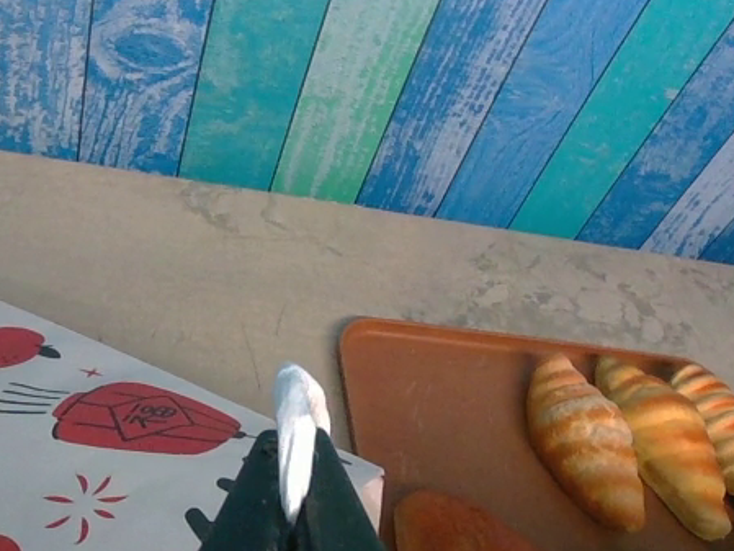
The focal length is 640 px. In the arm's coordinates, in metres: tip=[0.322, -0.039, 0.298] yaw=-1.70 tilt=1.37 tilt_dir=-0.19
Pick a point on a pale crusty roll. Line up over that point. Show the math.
Pale crusty roll: pixel (581, 435)
Going straight down, the gripper lands at: (291, 462)
Gap right in the image ≈ 0.281 m
Gap up in the image ≈ 0.209 m
Image right, in the arm's axes = (cos(yaw), sin(yaw)) = (cos(-1.70), sin(-1.70)) = (-0.129, -0.992)
Image up, in the arm's axes = (-sin(yaw), cos(yaw)) = (0.992, -0.129)
Move = gap right * image right + gap up * image up = 0.281 * (-0.129, -0.992) + 0.209 * (0.992, -0.129) = (0.171, -0.306) m
Target = tip + move = (0.322, -0.039) + (0.171, -0.306) = (0.493, -0.345) m
Length of the move = sqrt(0.171^2 + (-0.306)^2) = 0.351 m
Lined up already (within 0.02 m)? 0.351 >= 0.02, so no
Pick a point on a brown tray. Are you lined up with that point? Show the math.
Brown tray: pixel (435, 394)
Going straight down, the gripper lands at: (291, 462)
Gap right in the image ≈ 0.194 m
Gap up in the image ≈ 0.255 m
Image right, in the arm's axes = (cos(yaw), sin(yaw)) = (cos(-1.70), sin(-1.70)) = (-0.129, -0.992)
Image up, in the arm's axes = (-sin(yaw), cos(yaw)) = (0.992, -0.129)
Move = gap right * image right + gap up * image up = 0.194 * (-0.129, -0.992) + 0.255 * (0.992, -0.129) = (0.228, -0.225) m
Target = tip + move = (0.322, -0.039) + (0.228, -0.225) = (0.550, -0.264) m
Length of the move = sqrt(0.228^2 + (-0.225)^2) = 0.320 m
Lined up (within 0.02 m)? 0.320 >= 0.02, so no
